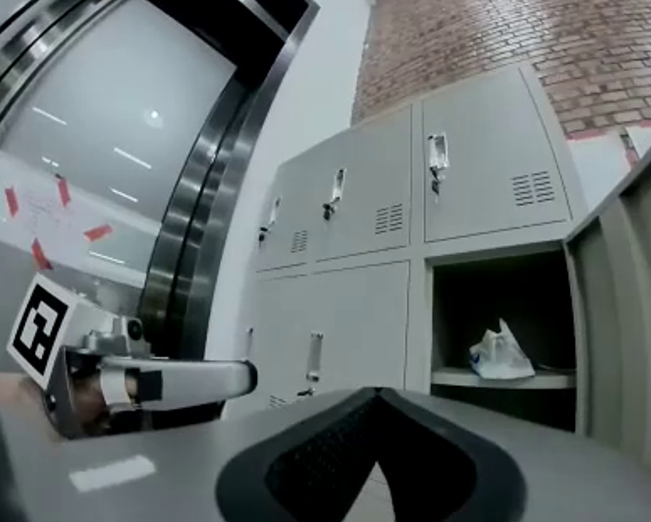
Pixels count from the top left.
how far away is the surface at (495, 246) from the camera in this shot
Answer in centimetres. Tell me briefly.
I'd say 35.5 cm.
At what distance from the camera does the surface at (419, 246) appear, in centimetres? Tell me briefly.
That's 45.8 cm.
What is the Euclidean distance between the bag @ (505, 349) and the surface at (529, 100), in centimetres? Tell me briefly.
Roughly 50.9 cm.
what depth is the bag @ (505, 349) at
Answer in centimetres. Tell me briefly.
The depth is 32.3 cm.
